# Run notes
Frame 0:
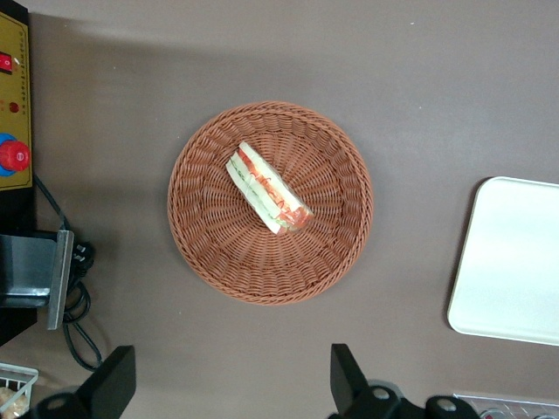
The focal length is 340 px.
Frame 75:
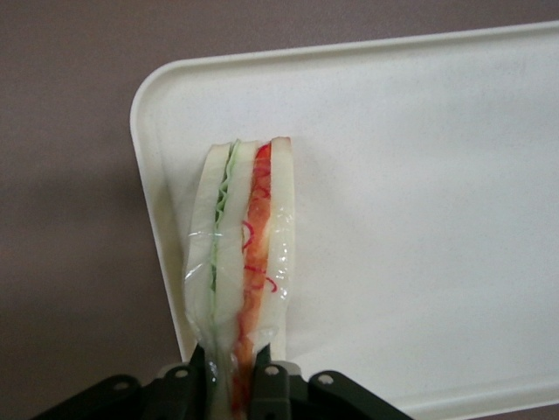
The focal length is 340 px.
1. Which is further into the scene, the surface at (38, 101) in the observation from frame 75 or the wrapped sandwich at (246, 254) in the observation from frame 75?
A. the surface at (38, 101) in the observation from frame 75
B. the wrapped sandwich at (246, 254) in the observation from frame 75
A.
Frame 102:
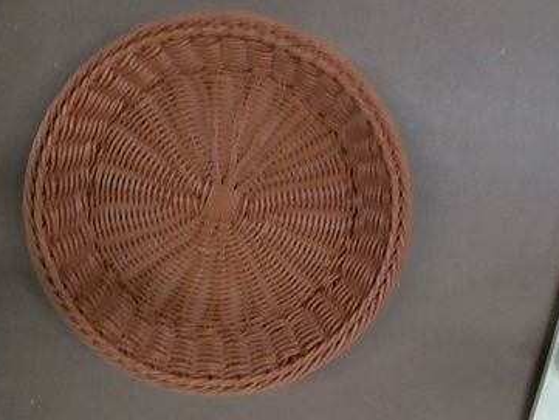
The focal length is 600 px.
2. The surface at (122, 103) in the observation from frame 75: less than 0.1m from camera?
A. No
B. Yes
A.
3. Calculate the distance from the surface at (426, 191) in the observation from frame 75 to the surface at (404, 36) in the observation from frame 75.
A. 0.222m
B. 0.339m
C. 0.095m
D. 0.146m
C.
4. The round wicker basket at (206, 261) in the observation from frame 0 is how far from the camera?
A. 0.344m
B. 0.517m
B.
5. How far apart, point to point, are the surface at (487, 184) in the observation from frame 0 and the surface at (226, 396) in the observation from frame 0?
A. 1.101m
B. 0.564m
B.
